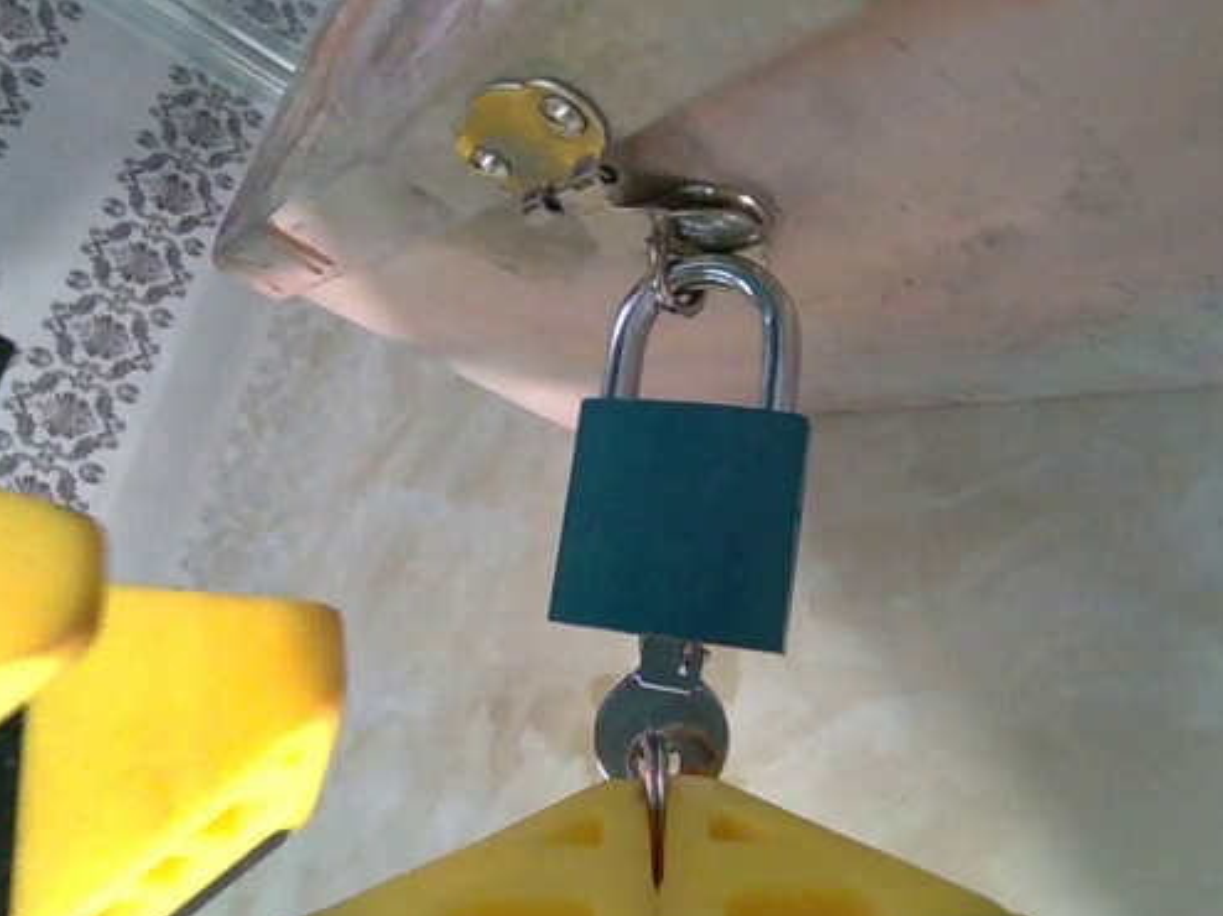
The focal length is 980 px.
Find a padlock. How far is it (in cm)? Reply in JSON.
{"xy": [684, 496], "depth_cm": 9.7}
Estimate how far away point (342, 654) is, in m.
0.137
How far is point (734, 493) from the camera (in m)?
0.096
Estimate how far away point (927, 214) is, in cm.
9.6
